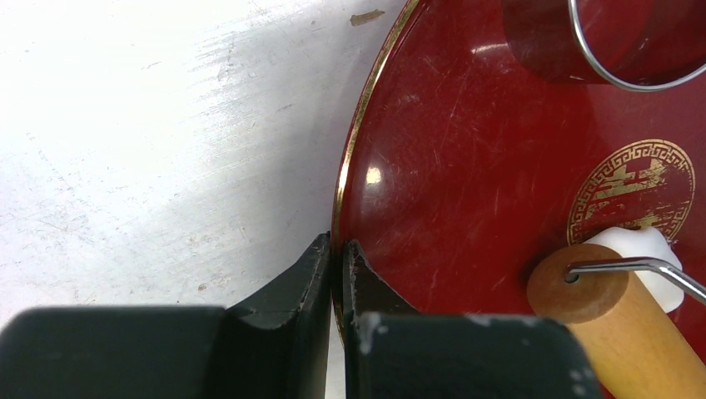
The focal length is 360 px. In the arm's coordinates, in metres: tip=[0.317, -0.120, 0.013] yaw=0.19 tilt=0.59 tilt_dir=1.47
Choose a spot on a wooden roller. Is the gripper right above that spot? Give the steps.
Wooden roller: at (645, 362)
Spot straight below the gripper: (337, 241)
Error right in the image ≈ 0.116 m
Error up in the image ≈ -0.040 m
Image right, in the arm's axes = (cos(yaw), sin(yaw)) = (cos(0.19), sin(0.19)) = (0.982, 0.189)
Image up, in the arm's axes = (-sin(yaw), cos(yaw)) = (-0.189, 0.982)
Move = error right × image right + error up × image up = 0.116 × (0.982, 0.189) + (-0.040) × (-0.189, 0.982) = (0.121, -0.017) m
New position = tip + move = (0.317, -0.120) + (0.121, -0.017) = (0.438, -0.137) m
Length of the move = √(0.121² + (-0.017)²) = 0.122 m
Lined up (within 0.02 m)? 0.122 ≥ 0.02, so no
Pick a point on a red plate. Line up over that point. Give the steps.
Red plate: at (504, 161)
Spot straight below the gripper: (337, 241)
Error right in the image ≈ 0.071 m
Error up in the image ≈ 0.033 m
Image right, in the arm's axes = (cos(yaw), sin(yaw)) = (cos(0.19), sin(0.19)) = (0.982, 0.189)
Image up, in the arm's axes = (-sin(yaw), cos(yaw)) = (-0.189, 0.982)
Move = error right × image right + error up × image up = 0.071 × (0.982, 0.189) + 0.033 × (-0.189, 0.982) = (0.063, 0.046) m
New position = tip + move = (0.317, -0.120) + (0.063, 0.046) = (0.380, -0.074) m
Length of the move = √(0.063² + 0.046²) = 0.078 m
Lined up before the move (within 0.02 m)? 0.078 ≥ 0.02, so no
